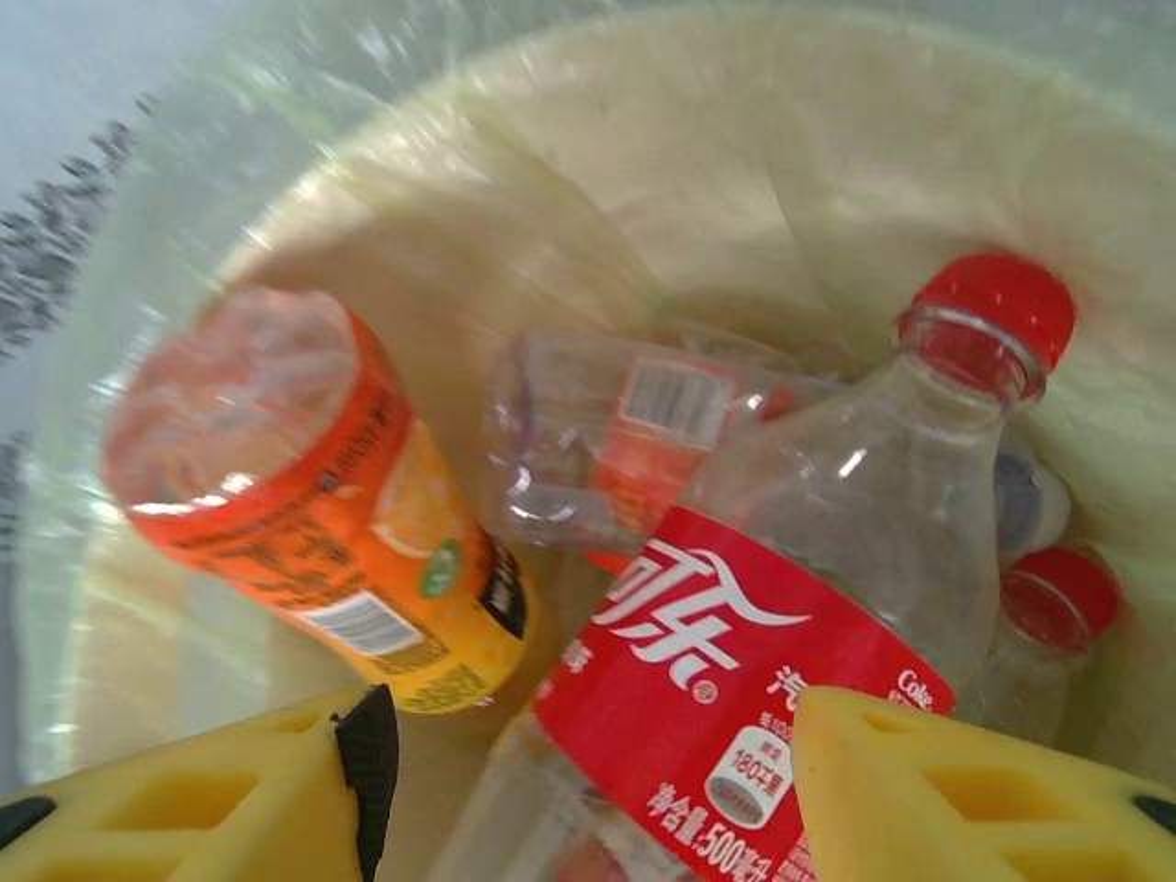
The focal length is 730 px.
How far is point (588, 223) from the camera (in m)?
0.203
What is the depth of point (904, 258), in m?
0.175
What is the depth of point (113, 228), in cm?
17.9
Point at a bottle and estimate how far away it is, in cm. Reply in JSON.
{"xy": [271, 458], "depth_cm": 13.9}
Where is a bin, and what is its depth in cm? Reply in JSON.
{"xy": [480, 169], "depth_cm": 17.7}
